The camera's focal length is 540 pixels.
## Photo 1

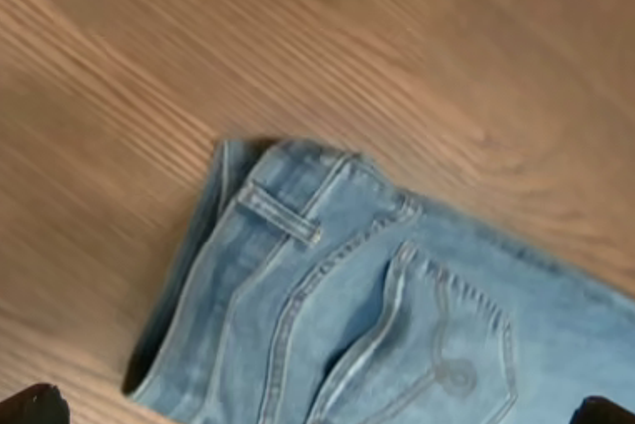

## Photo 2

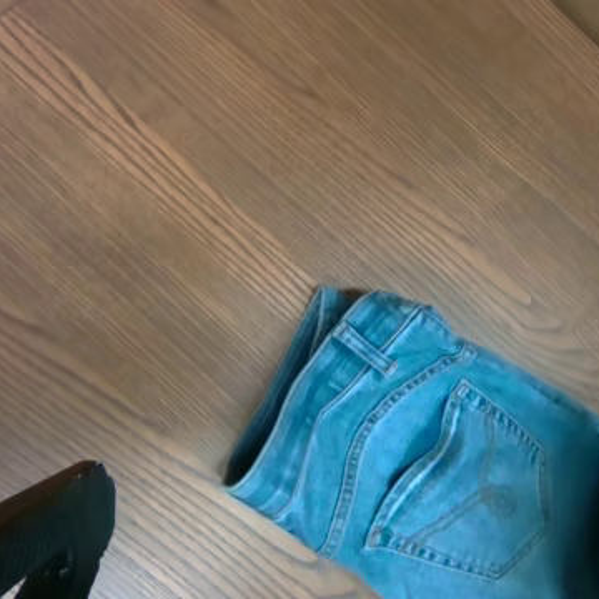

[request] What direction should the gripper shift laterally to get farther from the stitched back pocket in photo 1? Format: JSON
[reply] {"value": "left"}
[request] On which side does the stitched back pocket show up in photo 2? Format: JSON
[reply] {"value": "right"}
